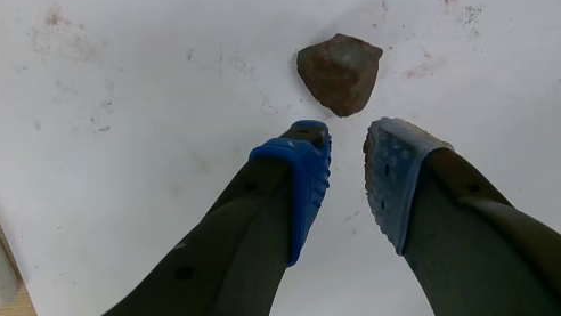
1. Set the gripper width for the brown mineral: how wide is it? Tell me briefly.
The brown mineral: about 2.6 centimeters.
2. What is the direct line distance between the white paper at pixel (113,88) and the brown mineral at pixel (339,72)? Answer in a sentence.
I'd say 7.5 centimeters.
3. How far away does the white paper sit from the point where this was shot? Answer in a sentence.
The depth is 14.6 centimeters.
